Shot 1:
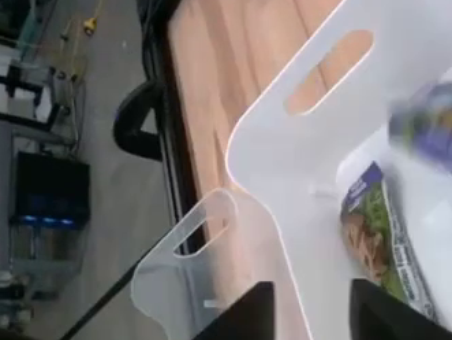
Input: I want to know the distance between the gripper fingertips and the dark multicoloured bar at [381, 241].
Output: 5.3 inches
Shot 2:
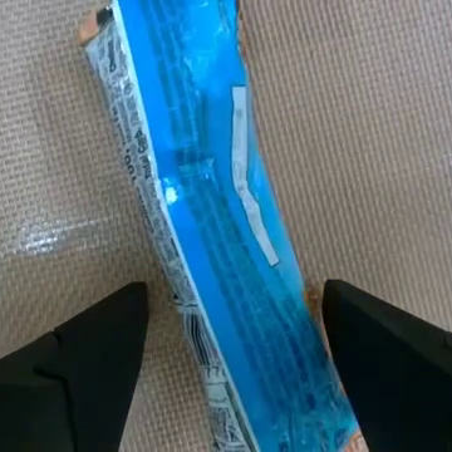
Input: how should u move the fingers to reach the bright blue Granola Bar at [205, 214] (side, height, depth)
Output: left by 0.4 inches, then up by 1.1 inches, then back by 0.4 inches
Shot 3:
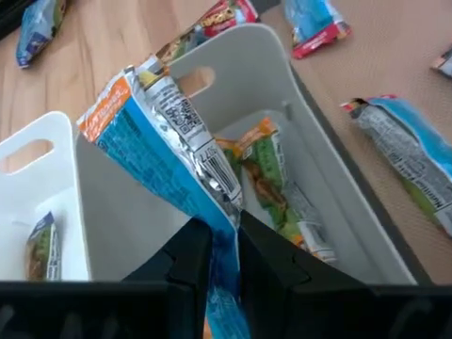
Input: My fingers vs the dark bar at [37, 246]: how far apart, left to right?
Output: left by 5.9 inches
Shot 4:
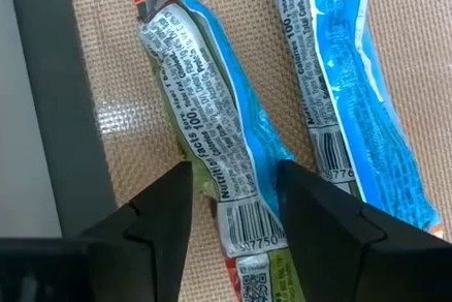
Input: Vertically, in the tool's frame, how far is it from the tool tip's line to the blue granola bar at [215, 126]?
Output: up by 0.7 inches
